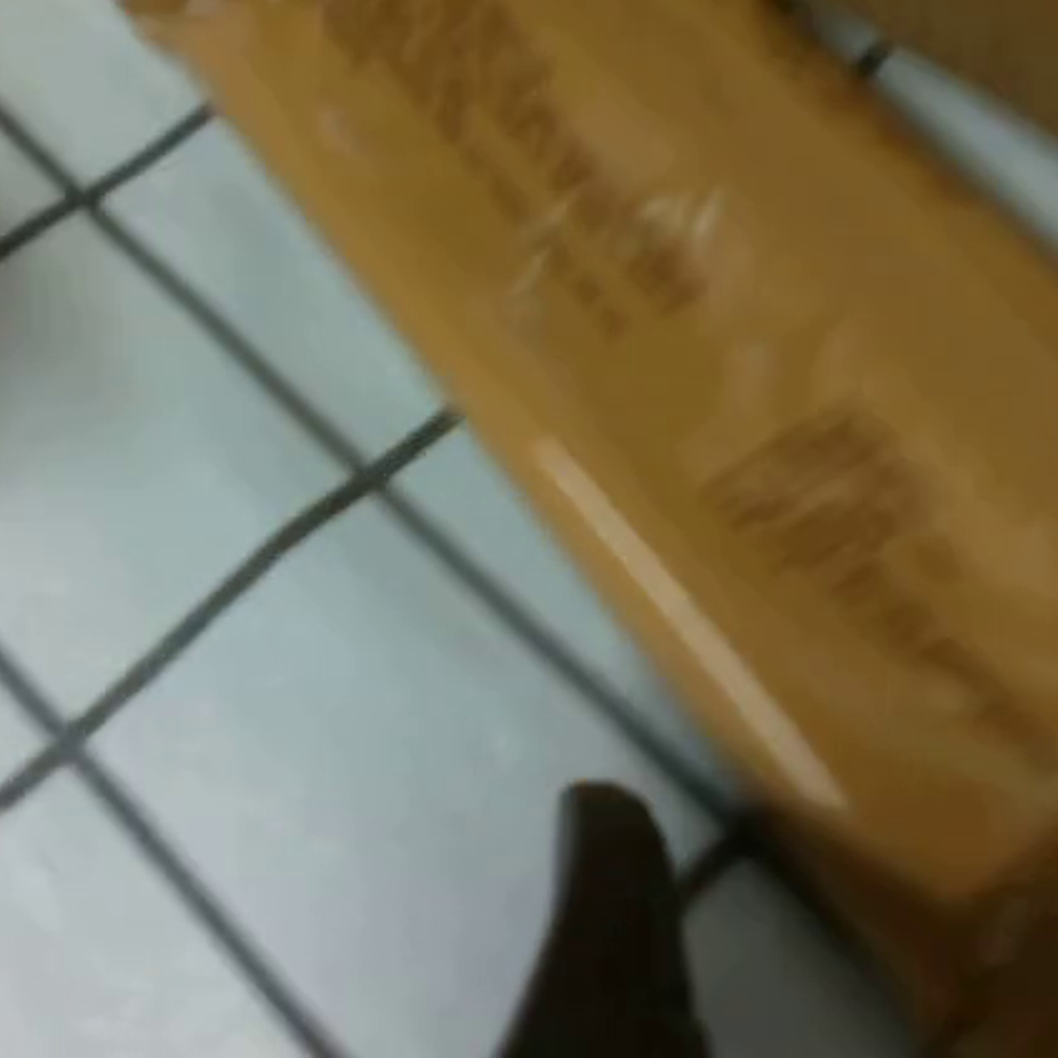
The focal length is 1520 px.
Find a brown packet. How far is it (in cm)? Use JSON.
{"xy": [851, 455], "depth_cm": 14.0}
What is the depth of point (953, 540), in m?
0.136
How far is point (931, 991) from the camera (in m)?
0.126
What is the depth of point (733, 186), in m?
0.151
